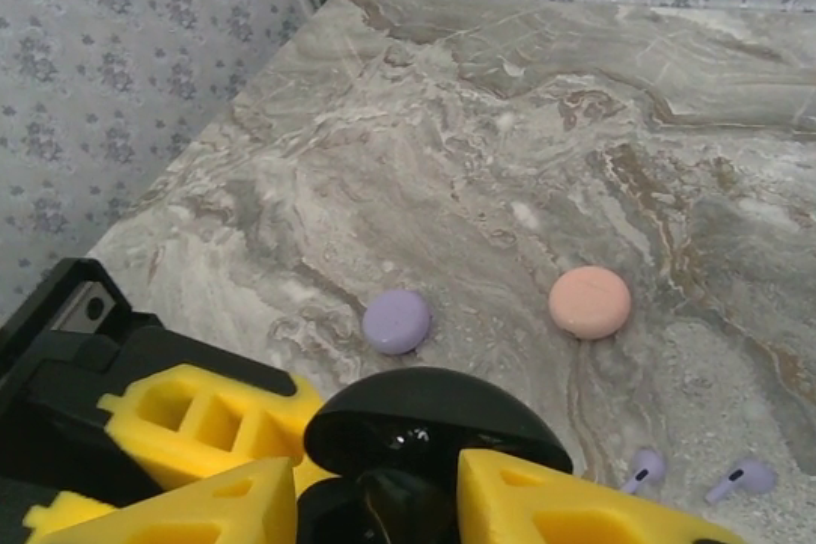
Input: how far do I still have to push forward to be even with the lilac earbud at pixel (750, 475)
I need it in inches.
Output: About 5.7 in, forward only.
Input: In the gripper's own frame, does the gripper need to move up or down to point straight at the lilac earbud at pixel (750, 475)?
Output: You'd move down.
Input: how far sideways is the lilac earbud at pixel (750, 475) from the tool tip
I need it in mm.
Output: That's 189 mm to the right.
